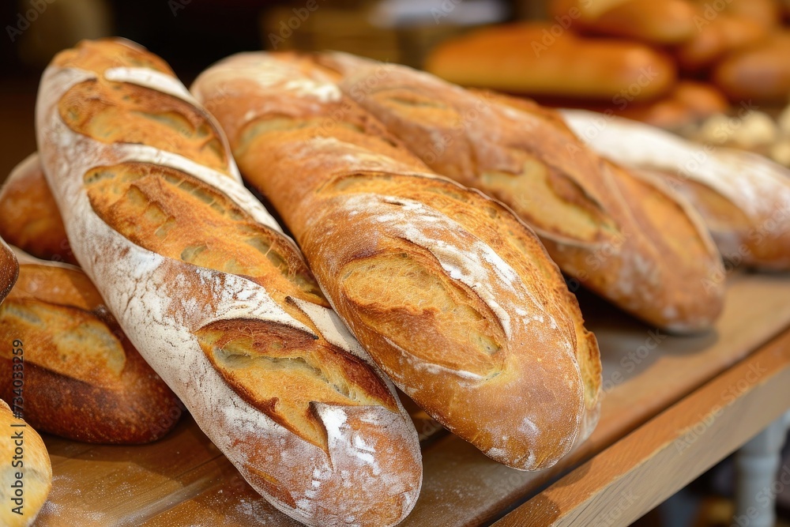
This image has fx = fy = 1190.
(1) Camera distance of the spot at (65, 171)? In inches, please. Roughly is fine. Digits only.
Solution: 28
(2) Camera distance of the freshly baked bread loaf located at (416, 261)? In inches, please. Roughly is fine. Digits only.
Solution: 24
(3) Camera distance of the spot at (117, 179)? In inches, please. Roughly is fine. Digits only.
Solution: 26
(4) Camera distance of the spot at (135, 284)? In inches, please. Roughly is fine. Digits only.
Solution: 25
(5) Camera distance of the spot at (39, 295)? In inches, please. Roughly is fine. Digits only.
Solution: 27
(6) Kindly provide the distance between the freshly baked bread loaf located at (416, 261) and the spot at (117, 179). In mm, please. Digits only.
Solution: 188
